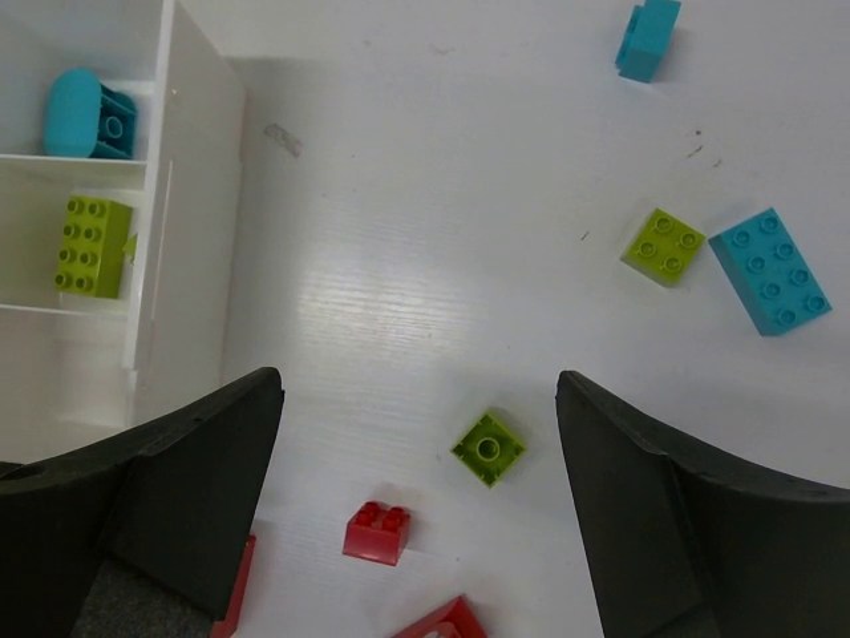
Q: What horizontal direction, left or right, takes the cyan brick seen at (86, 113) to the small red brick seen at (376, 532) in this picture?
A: right
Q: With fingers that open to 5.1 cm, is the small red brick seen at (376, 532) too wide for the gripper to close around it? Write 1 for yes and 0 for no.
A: 0
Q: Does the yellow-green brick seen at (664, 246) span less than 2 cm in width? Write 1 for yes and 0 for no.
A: 0
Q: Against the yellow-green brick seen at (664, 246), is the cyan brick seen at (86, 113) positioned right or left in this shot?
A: left
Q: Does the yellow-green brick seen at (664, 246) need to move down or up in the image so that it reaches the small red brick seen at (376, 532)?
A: down
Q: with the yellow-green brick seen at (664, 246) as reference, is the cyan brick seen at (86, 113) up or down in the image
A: up
